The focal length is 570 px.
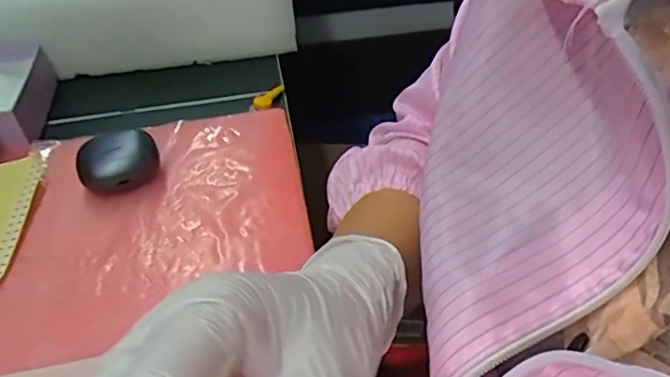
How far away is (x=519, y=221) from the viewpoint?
0.225 m

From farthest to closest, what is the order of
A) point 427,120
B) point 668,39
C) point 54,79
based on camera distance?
point 54,79 > point 427,120 > point 668,39

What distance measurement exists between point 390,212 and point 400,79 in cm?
117.7

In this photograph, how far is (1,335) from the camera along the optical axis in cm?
32.6

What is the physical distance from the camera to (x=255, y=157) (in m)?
0.441

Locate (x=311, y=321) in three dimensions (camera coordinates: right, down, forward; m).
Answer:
(-0.008, 0.042, 0.181)

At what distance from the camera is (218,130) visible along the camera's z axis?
45.9 cm

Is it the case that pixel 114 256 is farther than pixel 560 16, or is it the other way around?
pixel 114 256

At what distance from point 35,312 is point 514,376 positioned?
28.3cm

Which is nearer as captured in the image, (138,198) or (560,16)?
(560,16)

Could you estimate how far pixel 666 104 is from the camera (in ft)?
0.548

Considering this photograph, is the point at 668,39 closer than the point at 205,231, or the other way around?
the point at 668,39

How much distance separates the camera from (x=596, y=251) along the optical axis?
0.210 m

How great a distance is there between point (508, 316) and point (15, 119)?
413 mm

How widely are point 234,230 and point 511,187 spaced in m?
0.210

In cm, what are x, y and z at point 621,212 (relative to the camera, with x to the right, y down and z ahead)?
(10.4, 0.9, 20.7)

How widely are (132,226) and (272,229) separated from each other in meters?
0.096

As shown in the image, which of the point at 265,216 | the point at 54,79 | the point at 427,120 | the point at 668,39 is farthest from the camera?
the point at 54,79

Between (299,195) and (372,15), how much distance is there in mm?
1030

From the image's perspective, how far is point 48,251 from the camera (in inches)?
14.51

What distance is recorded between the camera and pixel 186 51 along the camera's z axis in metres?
0.546

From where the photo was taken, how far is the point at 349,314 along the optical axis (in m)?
0.199

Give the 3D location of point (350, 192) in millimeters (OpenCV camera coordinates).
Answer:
(9, 3, 344)
